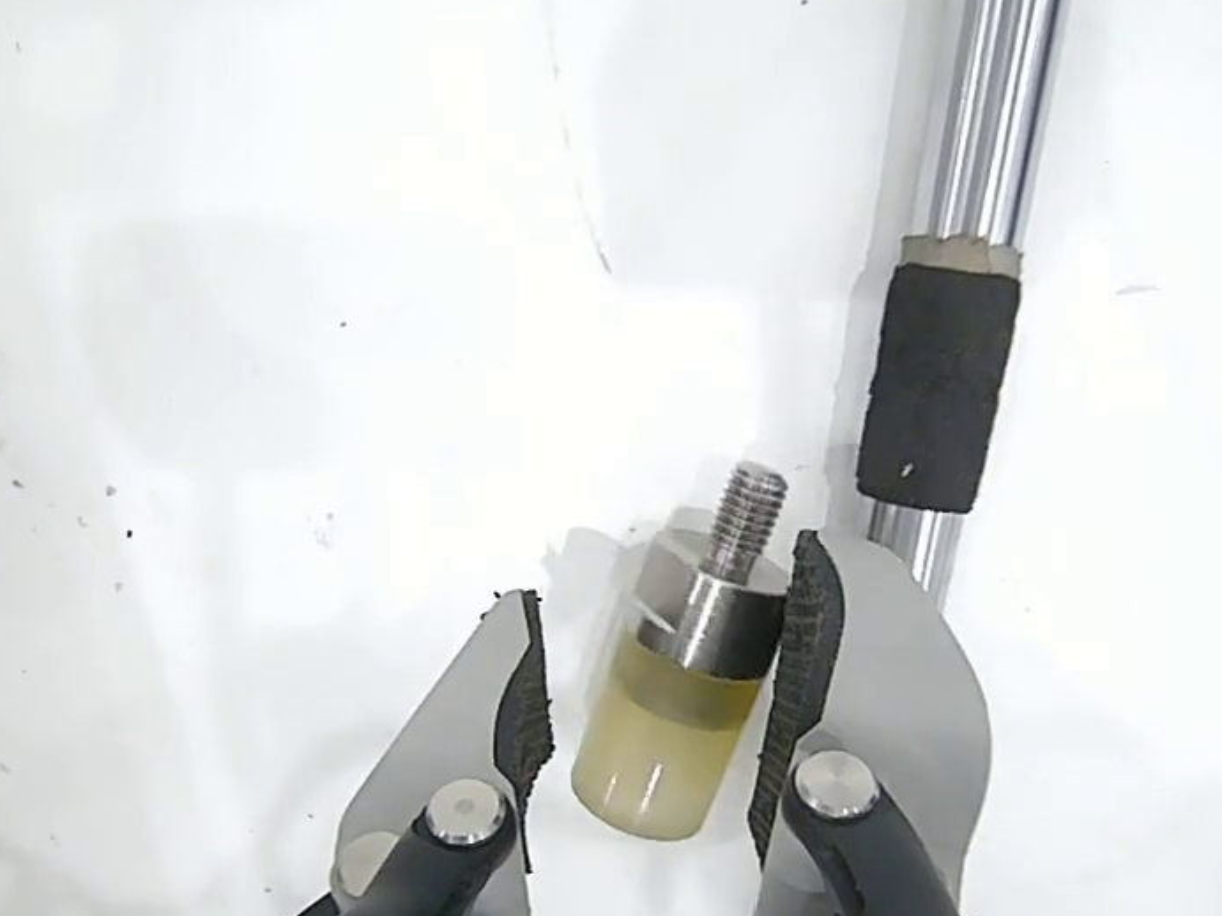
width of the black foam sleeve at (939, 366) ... 1.8cm
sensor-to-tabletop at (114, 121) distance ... 13.1cm
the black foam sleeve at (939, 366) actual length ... 3.3cm
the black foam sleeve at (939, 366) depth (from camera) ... 11.6cm
